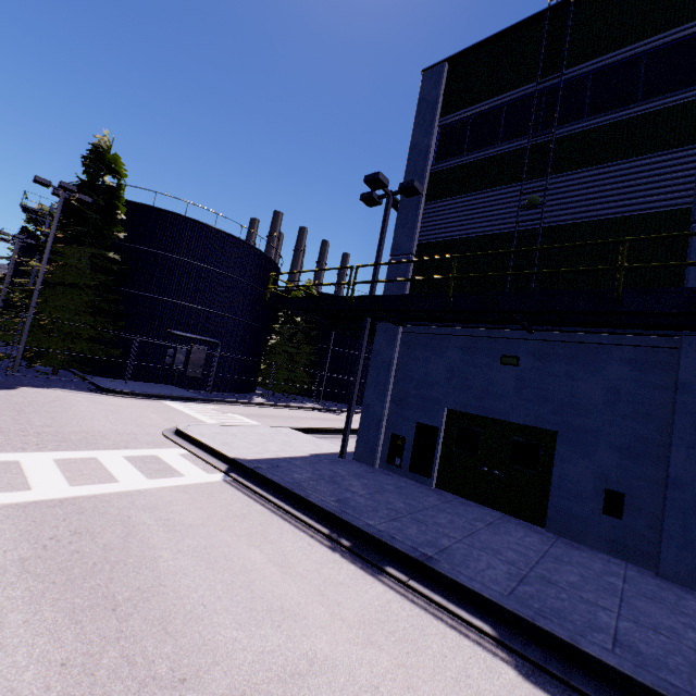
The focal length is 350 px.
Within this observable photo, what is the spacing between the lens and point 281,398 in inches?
1261

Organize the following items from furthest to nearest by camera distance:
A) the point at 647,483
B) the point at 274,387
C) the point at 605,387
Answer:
the point at 274,387 → the point at 605,387 → the point at 647,483

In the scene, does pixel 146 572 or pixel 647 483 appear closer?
pixel 146 572

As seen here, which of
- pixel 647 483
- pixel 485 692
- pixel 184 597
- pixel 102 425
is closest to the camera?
pixel 485 692

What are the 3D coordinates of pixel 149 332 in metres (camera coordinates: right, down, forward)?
(-13.77, -1.09, 24.14)

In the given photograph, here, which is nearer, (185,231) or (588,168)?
(588,168)

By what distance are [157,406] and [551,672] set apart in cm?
1743

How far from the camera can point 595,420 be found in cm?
819

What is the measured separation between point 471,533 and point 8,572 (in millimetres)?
7515

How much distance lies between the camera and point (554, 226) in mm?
9570

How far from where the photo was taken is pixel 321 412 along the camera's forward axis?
1088 inches

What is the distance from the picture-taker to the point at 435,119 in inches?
500

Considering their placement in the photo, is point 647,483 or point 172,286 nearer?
point 647,483

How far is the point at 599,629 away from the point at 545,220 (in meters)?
9.19

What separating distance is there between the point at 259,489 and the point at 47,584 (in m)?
4.37

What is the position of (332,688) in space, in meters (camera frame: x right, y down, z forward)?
(-0.15, 3.33, 3.40)

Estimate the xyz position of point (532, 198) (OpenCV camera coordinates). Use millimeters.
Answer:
(5309, -4307, 10023)

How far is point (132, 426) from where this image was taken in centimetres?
1208

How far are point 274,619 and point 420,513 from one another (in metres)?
4.61

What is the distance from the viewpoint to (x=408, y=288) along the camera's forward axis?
12211mm

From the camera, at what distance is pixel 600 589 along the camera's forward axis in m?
5.92

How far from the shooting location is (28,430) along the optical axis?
961cm

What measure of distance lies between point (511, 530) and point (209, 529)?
6589 millimetres
